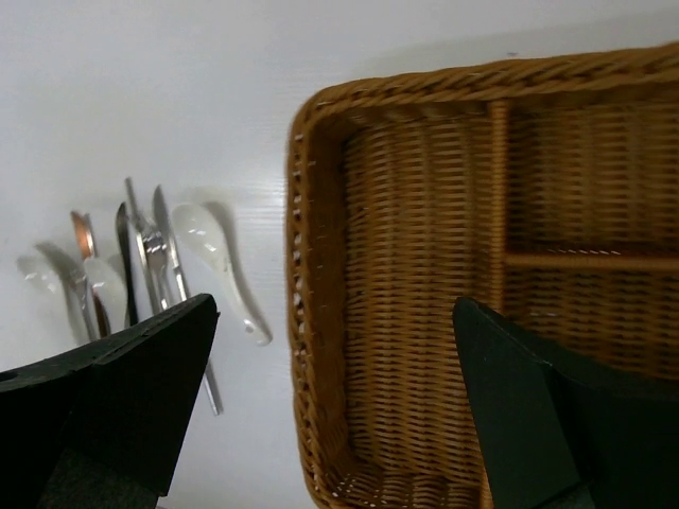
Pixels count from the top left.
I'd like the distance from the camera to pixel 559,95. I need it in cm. 22.0 cm
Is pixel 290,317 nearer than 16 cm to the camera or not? no
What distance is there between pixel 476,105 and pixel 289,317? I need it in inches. 6.9 in
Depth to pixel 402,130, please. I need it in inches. 11.3 in
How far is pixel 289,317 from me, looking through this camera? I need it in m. 0.278 m
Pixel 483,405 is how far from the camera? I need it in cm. 11.7 cm
